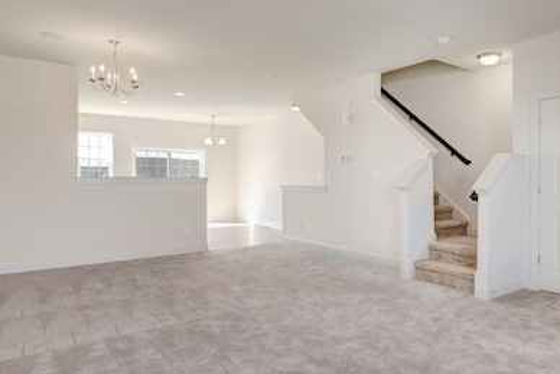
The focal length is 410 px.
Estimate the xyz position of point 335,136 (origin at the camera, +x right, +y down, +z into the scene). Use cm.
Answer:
(90, -79, 639)

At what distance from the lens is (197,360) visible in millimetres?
2760

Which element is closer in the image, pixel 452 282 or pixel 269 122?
pixel 452 282

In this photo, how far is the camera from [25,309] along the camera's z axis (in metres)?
4.10

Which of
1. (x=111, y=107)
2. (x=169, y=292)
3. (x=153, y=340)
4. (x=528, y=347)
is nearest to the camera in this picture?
(x=528, y=347)

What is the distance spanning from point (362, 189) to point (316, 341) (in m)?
3.22

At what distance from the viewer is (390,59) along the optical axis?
496 cm

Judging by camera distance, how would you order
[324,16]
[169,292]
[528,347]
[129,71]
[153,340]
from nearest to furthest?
[528,347], [153,340], [324,16], [169,292], [129,71]

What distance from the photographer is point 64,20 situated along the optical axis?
4271mm

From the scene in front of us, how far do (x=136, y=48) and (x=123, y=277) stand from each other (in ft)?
8.78

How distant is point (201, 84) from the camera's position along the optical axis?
6.79 meters

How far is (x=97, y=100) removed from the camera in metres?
8.46

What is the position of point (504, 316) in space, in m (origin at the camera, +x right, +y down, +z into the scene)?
(1.89, 1.10, 3.20)

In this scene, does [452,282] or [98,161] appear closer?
[452,282]

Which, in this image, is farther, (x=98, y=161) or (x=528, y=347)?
(x=98, y=161)

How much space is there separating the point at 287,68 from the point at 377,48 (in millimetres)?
1425

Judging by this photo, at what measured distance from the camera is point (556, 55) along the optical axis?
3.71m

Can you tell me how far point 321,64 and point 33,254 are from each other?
14.5 ft

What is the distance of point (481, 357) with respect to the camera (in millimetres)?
2494

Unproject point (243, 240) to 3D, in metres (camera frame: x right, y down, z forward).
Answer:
(-0.65, 1.04, 8.15)

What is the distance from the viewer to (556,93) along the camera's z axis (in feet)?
12.2

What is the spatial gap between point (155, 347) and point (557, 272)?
145 inches

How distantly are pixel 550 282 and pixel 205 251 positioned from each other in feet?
16.3
